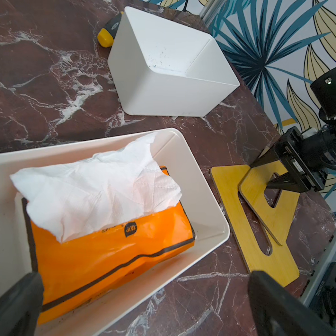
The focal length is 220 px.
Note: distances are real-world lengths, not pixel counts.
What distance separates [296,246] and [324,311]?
0.10 m

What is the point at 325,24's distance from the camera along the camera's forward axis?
1.897 ft

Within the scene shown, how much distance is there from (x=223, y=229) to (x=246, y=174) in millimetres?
252

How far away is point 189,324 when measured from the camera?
274 millimetres

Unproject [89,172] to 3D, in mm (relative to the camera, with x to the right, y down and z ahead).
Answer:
(-63, 4, 167)

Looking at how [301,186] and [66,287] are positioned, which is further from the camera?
[301,186]

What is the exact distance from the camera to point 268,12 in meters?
0.66

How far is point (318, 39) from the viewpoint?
596 millimetres

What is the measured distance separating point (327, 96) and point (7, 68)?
472mm

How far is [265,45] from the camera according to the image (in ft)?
2.25

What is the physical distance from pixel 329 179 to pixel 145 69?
63.3 centimetres

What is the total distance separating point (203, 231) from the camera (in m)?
0.26

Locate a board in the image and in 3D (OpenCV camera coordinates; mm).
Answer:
[268, 219], at (189, 92, 443)

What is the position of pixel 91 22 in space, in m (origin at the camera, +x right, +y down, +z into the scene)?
(-0.155, -0.275, 0.408)

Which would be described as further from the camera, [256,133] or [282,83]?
[282,83]

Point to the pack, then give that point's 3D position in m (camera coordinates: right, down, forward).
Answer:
(104, 259), at (-0.050, 0.066, 0.165)

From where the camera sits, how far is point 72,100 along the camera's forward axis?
0.31 m

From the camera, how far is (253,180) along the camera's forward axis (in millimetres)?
471

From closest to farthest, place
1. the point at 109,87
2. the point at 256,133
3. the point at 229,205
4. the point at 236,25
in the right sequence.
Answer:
the point at 109,87 < the point at 229,205 < the point at 256,133 < the point at 236,25

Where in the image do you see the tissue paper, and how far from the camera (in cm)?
[96, 193], 17.4 cm
